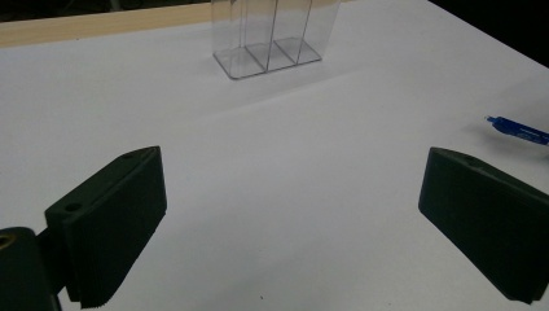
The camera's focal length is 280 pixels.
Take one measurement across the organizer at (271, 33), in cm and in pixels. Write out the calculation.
Real size ≈ 13.3 cm
Edges: (214, 39), (328, 39)
Size in the image = 328 - 214 = 114 px
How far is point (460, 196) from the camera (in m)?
0.081
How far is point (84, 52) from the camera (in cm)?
30.3
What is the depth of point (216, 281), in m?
0.179
